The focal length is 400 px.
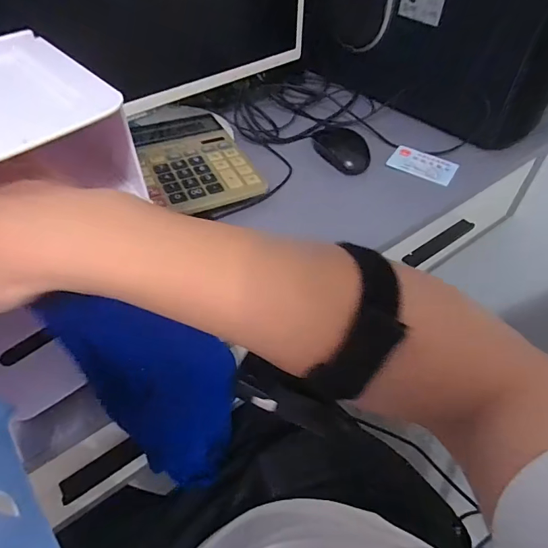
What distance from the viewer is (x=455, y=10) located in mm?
504

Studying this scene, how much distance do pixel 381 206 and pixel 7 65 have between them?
1.287 feet

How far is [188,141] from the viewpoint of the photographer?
20.78 inches

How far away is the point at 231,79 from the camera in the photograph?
0.553 metres

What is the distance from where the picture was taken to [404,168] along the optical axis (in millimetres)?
532

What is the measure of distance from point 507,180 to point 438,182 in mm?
233

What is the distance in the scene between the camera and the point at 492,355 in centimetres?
18.8

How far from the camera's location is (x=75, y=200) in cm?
19.7

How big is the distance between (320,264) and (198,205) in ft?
0.913

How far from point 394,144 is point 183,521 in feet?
1.812

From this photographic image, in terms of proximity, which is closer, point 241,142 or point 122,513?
point 122,513

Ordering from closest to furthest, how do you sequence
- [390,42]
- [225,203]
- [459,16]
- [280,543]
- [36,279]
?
[36,279], [280,543], [225,203], [459,16], [390,42]

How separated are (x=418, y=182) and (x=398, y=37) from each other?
0.762 ft

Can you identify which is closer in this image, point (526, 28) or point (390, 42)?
point (526, 28)

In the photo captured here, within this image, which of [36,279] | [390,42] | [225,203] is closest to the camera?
[36,279]

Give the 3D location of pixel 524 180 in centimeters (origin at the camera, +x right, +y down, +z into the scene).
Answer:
(41.6, -15.6, 66.3)

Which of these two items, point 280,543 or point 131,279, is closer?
point 131,279

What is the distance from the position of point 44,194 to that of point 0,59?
0.490ft

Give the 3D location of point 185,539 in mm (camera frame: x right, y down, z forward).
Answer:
(-95, 284, 426)

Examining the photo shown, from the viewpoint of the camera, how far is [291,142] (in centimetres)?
57.2

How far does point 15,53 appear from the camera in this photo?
27.5 centimetres

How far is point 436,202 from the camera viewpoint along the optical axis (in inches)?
19.36

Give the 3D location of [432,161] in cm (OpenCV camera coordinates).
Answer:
(21.5, -15.2, 53.8)
